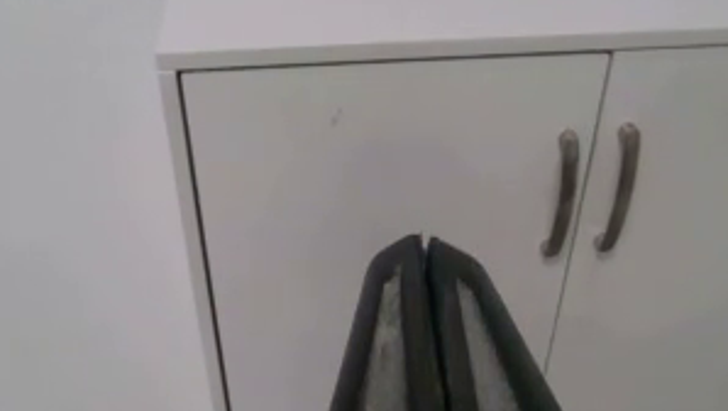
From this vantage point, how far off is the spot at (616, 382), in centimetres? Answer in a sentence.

The spot at (616, 382) appears at a camera distance of 63.6 cm.

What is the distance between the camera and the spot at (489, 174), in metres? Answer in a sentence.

Relative to the camera, the spot at (489, 174) sits at a depth of 0.505 m.

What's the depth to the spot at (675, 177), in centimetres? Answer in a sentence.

The spot at (675, 177) sits 52.8 cm from the camera.

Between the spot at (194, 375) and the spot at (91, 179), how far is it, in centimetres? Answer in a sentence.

The direct distance between the spot at (91, 179) and the spot at (194, 375) works out to 28.2 cm.

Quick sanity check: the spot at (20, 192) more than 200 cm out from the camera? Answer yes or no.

no

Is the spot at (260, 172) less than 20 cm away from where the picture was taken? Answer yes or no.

no

